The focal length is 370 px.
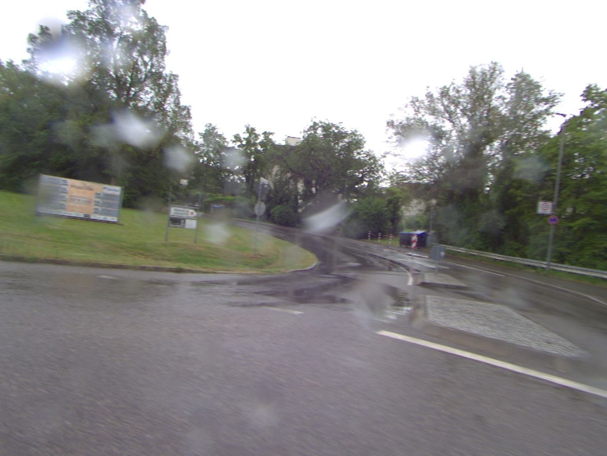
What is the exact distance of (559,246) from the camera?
68.4ft

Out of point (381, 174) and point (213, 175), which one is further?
point (213, 175)

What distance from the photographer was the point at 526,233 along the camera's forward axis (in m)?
26.0

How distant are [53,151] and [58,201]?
41.2 metres

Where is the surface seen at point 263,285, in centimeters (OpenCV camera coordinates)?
(-101, 140, 947)

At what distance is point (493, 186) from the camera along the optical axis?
2440cm

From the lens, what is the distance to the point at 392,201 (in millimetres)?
42300

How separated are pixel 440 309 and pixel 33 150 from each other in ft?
166

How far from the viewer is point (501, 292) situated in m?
12.6

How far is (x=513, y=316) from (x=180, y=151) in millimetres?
41549

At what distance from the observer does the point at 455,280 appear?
13.7 meters

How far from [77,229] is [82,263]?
7.52m

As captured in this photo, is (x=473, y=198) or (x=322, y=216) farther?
(x=322, y=216)

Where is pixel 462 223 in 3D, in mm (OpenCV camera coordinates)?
(12565, -325, 29448)

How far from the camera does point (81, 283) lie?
7.13 m

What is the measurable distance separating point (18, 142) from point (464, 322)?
5380 centimetres

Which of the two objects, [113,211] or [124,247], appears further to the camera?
[113,211]

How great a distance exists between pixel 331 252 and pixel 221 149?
47.6m

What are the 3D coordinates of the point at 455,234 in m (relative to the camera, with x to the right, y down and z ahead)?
(12.00, 0.49, 29.33)

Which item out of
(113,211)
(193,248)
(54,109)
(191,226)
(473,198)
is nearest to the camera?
(193,248)

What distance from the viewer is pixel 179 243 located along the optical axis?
48.4 feet

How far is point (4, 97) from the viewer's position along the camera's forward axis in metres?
48.0

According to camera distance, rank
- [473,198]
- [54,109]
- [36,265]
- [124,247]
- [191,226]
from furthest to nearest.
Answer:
[54,109] > [473,198] > [191,226] > [124,247] > [36,265]
